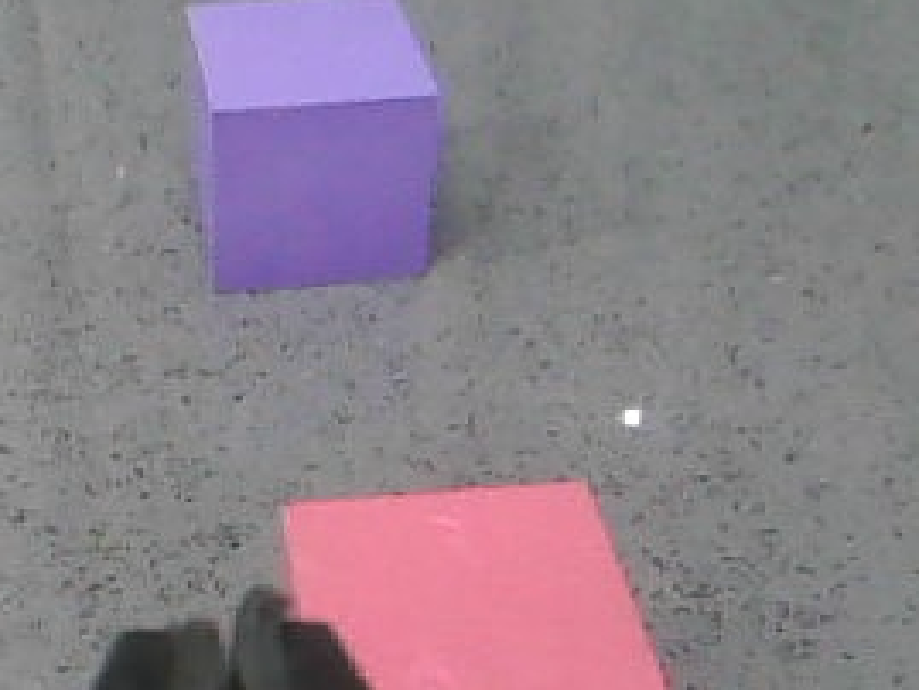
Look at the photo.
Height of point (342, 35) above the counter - 6 cm
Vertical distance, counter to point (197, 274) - 0 cm
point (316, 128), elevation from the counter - 5 cm
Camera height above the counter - 28 cm
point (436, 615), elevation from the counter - 6 cm
